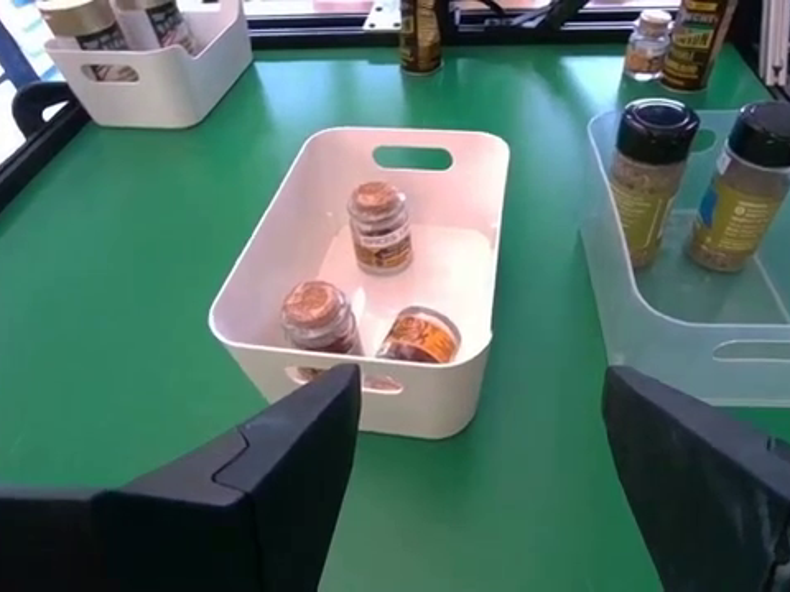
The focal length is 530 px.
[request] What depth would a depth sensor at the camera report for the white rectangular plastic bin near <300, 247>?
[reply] 35.3 centimeters.
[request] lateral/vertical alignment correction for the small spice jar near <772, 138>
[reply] 18.4 centimeters to the right / 4.0 centimeters up.
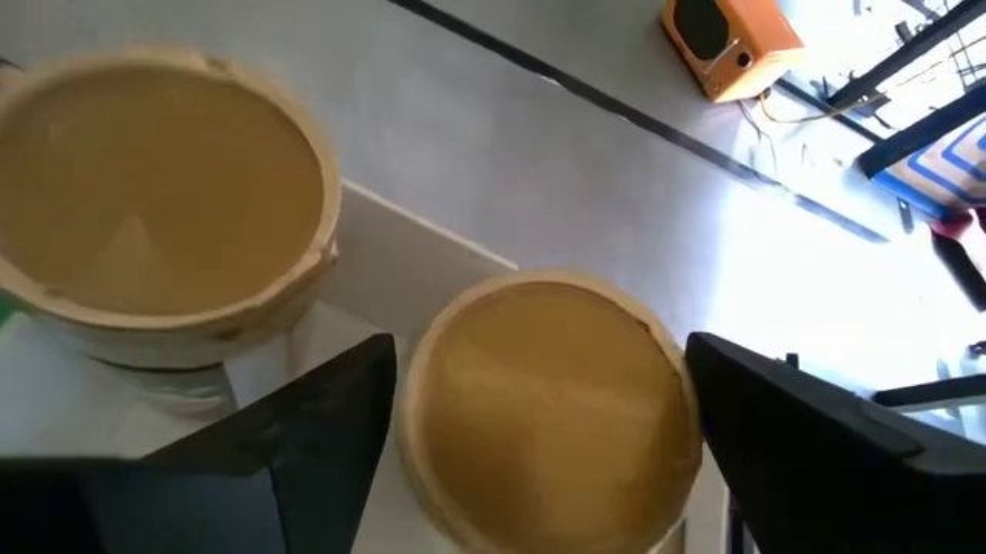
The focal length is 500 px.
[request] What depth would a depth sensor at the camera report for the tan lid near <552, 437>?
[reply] 10.0 centimeters.
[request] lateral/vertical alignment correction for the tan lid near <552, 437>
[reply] 0.2 centimeters to the right / 1.1 centimeters down.
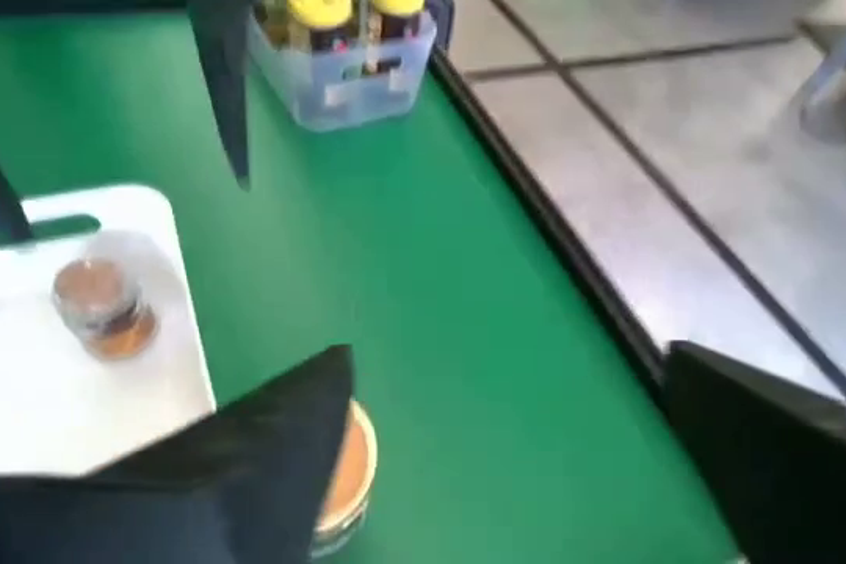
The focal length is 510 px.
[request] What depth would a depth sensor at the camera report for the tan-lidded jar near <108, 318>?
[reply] 28.3 centimeters.
